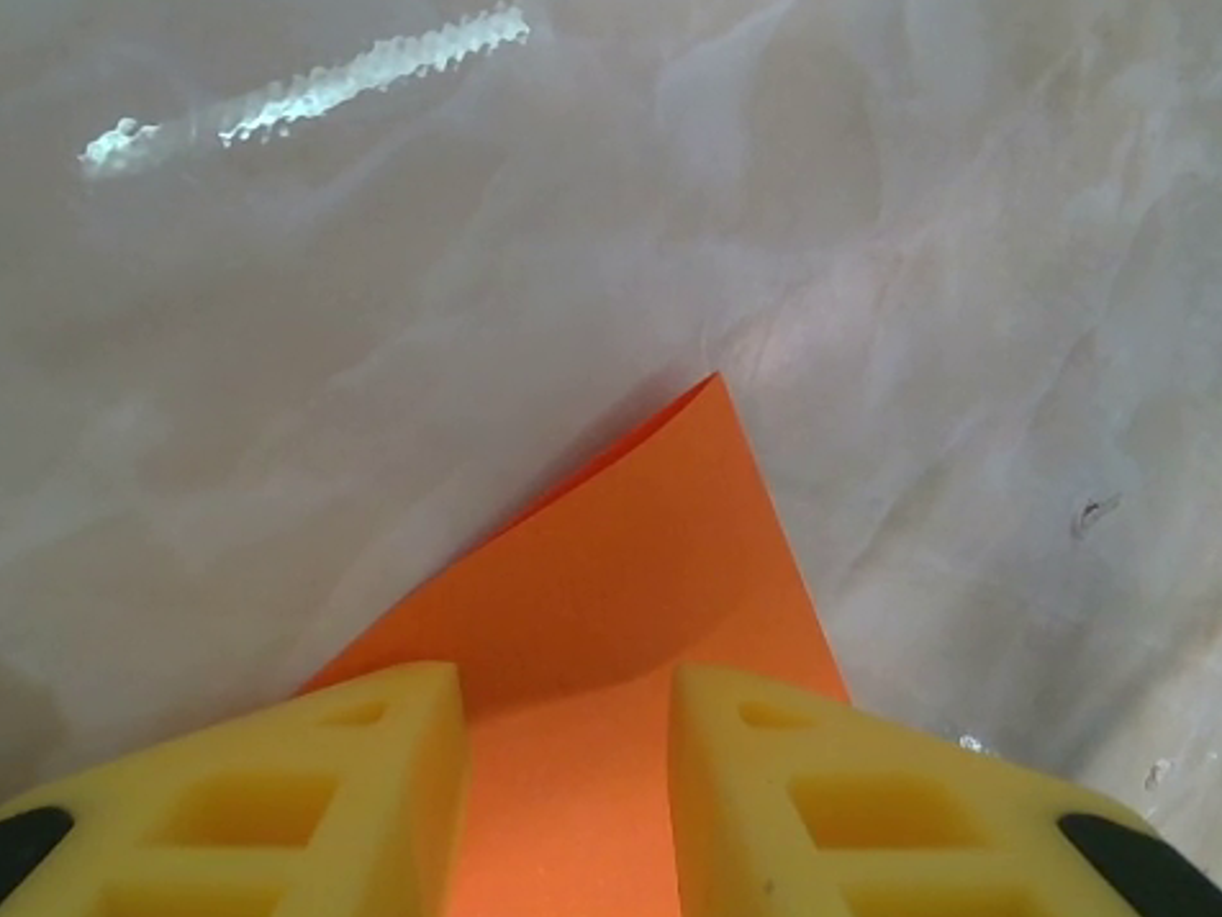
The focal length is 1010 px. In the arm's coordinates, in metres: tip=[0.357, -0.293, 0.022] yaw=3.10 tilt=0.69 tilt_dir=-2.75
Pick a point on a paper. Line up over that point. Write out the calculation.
Paper: at (635, 538)
Going straight down, the gripper lands at: (529, 685)
Gap right in the picture ≈ 0.012 m
Gap up in the picture ≈ 0.013 m
Picture right, in the arm's axes = (cos(yaw), sin(yaw)) = (cos(3.10), sin(3.10)) = (-0.999, 0.042)
Picture up, in the arm's axes = (-sin(yaw), cos(yaw)) = (-0.042, -0.999)
Move = gap right × picture right + gap up × picture up = 0.012 × (-0.999, 0.042) + 0.013 × (-0.042, -0.999) = (-0.013, -0.012) m
New position = tip + move = (0.357, -0.293) + (-0.013, -0.012) = (0.344, -0.305) m
Length of the move = √((-0.013)² + (-0.012)²) = 0.018 m
Lined up before moving (within 0.02 m)? 0.018 < 0.02, so yes
